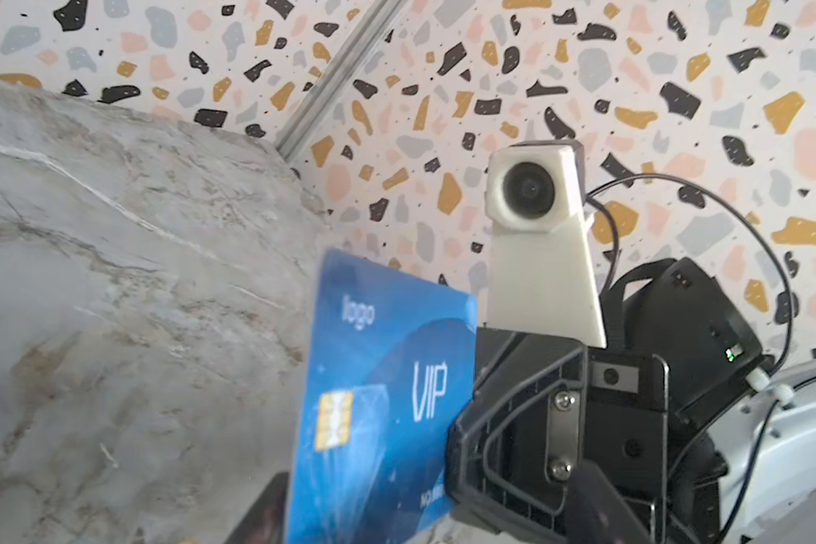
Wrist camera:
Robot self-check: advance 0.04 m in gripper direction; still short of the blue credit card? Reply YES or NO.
NO.
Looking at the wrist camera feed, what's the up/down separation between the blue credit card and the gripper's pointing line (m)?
0.012 up
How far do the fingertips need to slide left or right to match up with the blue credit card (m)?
0.007 left
